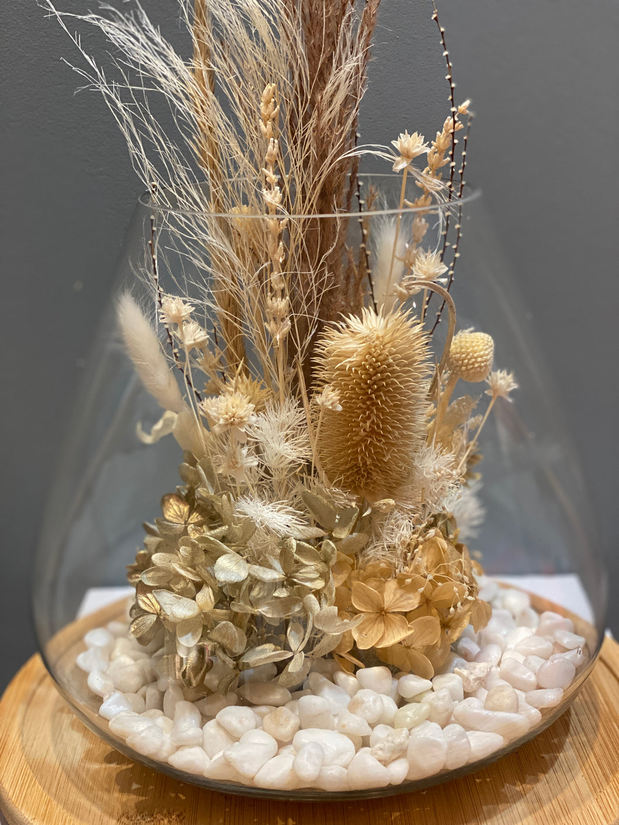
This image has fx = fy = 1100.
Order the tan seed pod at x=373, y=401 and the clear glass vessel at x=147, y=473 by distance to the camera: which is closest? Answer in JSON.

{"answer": "tan seed pod"}

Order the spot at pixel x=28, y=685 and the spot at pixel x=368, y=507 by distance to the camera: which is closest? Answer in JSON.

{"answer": "spot at pixel x=368, y=507"}

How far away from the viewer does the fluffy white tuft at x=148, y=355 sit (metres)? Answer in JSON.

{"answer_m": 0.410}

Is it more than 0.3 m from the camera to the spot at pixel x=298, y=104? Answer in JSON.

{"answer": true}

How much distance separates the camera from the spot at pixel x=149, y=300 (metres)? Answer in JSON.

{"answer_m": 0.407}

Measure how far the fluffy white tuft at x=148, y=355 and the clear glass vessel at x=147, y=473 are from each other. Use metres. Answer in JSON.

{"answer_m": 0.072}

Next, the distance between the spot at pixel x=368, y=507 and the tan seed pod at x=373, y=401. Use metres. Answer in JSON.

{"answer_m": 0.052}

